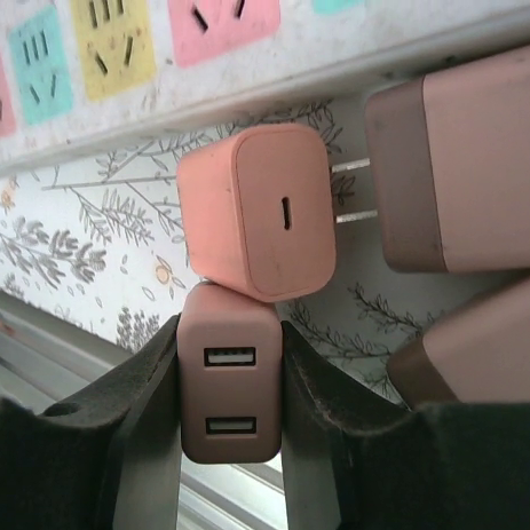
**Which of the plug at (229, 332) or the power strip at (33, 82) would come nearer the other if slid rightward in the camera's view?**
the power strip

**To slide the plug at (229, 332) toward the power strip at (33, 82), which way should I push it, left or right, from the camera's view?**
left

**If you slide a sheet of paper up over the printed photo from its bottom edge, which of the plug at (229, 332) or the power strip at (33, 82) gets hidden first?**
the plug

**If a scanner read this picture from top to bottom, which of the power strip at (33, 82) or the plug at (229, 332) would get scanned last?**
the plug

